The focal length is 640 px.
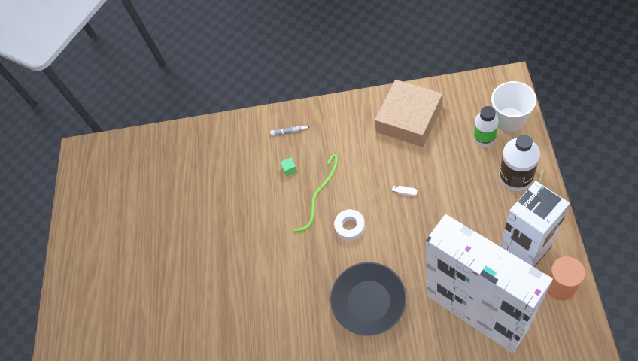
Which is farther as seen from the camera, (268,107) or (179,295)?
(268,107)

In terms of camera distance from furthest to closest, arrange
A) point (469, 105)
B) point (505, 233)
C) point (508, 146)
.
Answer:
point (469, 105)
point (508, 146)
point (505, 233)

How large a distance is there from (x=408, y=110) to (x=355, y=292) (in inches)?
16.41

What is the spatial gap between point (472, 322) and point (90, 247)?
0.83 metres

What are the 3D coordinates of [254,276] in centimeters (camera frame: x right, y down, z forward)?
(-13.3, 19.8, 131.6)

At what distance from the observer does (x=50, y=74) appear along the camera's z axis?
205.1 centimetres

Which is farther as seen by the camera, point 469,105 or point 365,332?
point 469,105

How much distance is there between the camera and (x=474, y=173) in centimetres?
135.0

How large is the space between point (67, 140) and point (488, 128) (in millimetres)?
1000

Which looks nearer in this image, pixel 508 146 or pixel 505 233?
pixel 505 233

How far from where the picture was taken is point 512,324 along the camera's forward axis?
40.91 inches

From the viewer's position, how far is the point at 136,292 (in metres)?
1.34

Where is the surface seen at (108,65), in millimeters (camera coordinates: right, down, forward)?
(-852, -468, 2581)

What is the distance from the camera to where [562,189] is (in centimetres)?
130.1

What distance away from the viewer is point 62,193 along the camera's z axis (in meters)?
1.49

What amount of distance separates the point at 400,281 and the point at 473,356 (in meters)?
0.19

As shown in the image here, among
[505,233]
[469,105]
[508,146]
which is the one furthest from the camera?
[469,105]

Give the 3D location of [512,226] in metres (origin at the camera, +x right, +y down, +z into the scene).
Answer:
(0.343, 0.082, 1.127)

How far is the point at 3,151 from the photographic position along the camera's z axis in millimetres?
2451

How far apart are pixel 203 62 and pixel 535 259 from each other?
66.91 inches

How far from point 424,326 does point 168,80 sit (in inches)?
64.70

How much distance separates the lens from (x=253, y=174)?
56.47 inches

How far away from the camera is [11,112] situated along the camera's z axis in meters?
2.54
